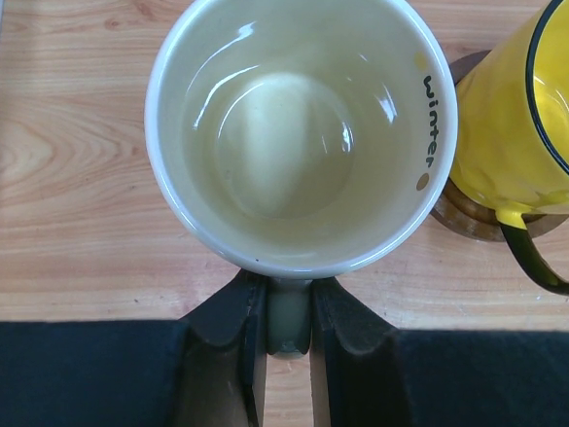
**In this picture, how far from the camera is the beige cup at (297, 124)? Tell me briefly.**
It's roughly 13.1 cm from the lens.

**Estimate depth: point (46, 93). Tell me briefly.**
21.3 cm from the camera.

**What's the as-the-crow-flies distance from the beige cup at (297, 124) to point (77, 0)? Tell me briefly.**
approx 17.4 cm

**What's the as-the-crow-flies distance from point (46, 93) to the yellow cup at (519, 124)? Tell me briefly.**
I'd say 23.4 cm.

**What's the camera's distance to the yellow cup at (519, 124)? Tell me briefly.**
I'd say 13.3 cm.

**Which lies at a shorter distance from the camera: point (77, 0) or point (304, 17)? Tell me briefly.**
That's point (304, 17).

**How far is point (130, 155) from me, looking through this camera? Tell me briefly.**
Estimated at 21.3 cm.

